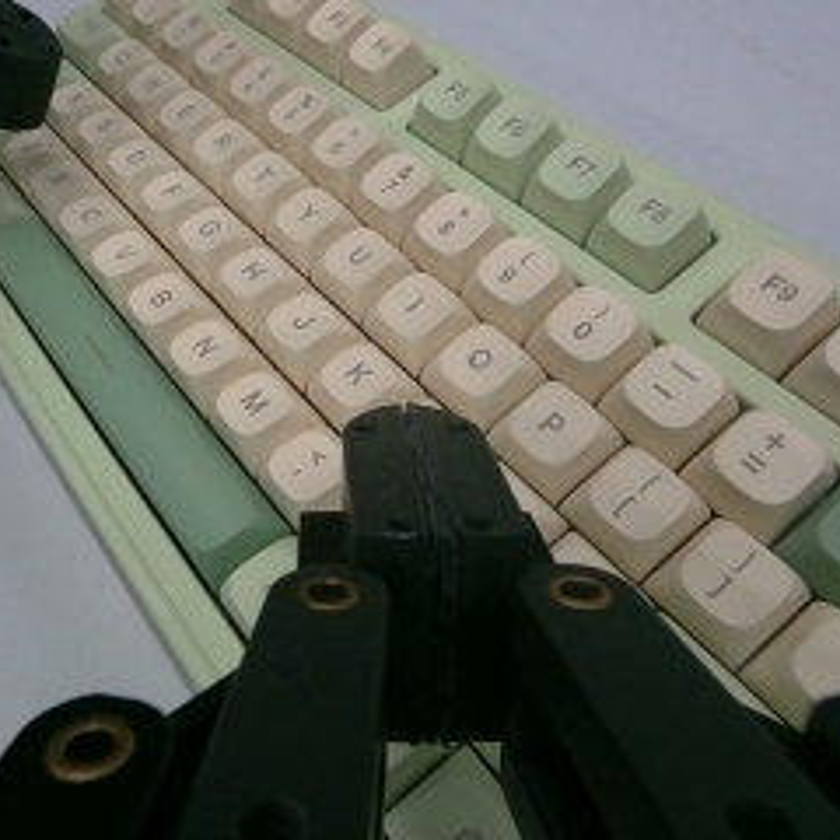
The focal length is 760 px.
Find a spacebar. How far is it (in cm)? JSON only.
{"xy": [218, 516], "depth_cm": 14.0}
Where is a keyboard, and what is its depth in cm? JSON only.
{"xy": [306, 232], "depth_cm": 17.1}
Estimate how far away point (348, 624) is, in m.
0.063
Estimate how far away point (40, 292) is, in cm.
18.0
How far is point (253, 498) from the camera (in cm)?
14.3
